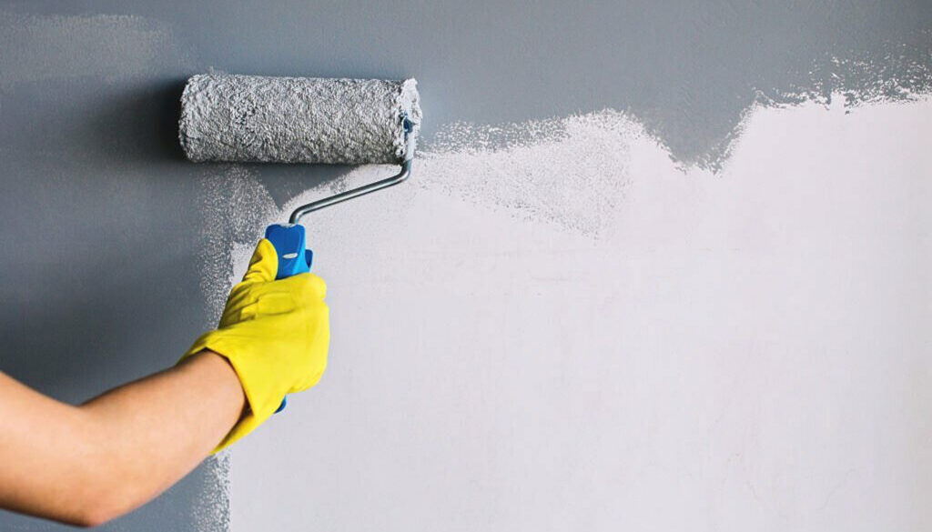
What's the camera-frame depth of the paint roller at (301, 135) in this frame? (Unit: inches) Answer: About 42.9 in
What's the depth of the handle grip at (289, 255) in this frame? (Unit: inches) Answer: About 41.9 in
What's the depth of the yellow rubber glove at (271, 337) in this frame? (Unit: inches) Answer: About 38.6 in
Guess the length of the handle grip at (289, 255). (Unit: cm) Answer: About 15.2 cm
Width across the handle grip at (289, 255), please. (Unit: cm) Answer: About 3.1 cm
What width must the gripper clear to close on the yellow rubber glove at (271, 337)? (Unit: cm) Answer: About 9.5 cm
